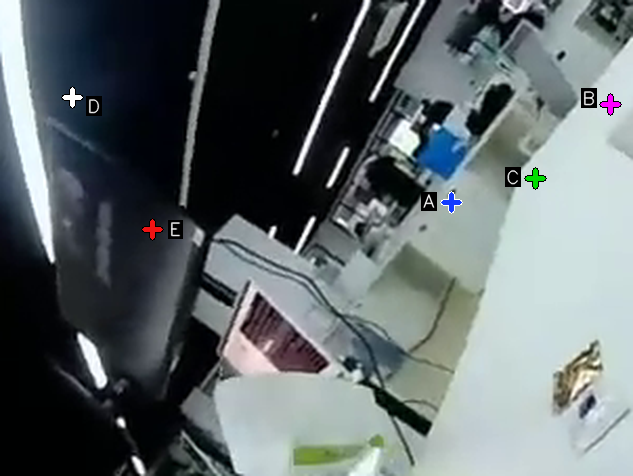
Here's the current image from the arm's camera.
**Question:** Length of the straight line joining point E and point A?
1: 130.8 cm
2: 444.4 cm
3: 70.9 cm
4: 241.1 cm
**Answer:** 4

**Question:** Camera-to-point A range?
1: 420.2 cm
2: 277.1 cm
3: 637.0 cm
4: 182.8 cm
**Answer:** 2

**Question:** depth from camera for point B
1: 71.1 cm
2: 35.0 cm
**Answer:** 1

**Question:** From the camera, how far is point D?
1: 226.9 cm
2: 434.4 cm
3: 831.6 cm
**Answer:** 1

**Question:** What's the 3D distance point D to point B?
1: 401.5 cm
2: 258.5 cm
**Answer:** 2

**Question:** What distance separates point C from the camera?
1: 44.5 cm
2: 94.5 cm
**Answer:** 2

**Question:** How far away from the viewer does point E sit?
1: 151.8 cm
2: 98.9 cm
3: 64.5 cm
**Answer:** 3

